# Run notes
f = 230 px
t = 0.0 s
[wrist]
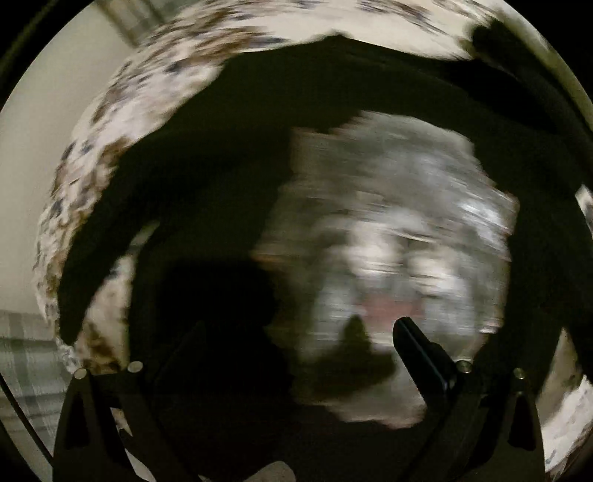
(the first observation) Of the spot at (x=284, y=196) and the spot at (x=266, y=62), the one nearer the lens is the spot at (x=284, y=196).
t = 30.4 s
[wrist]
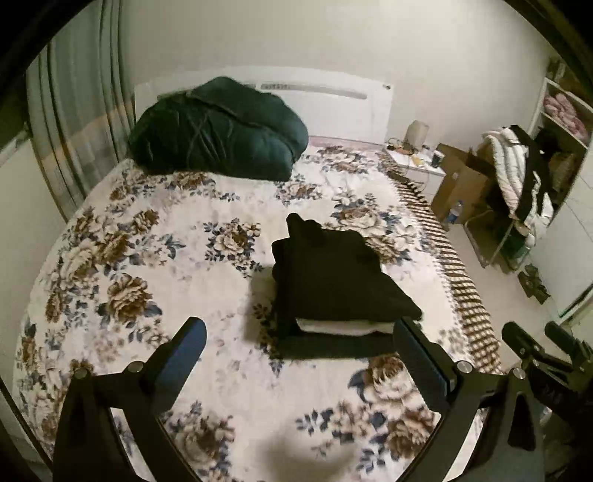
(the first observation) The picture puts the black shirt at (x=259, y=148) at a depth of 203 mm.
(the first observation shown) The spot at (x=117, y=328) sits 195 mm from the camera.
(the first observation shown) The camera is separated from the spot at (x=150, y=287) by 194 mm.
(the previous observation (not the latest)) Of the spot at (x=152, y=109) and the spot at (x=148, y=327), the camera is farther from the spot at (x=152, y=109).
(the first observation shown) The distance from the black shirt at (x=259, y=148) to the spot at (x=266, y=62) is 169 mm.
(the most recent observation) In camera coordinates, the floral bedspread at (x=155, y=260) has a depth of 606 mm.
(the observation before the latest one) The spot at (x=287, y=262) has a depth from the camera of 177 mm.
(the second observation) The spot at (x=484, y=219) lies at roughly 1876 mm from the camera.
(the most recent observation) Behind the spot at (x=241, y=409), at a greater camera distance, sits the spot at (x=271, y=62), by 760 mm.
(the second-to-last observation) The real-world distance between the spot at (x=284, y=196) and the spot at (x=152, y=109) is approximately 305 mm.
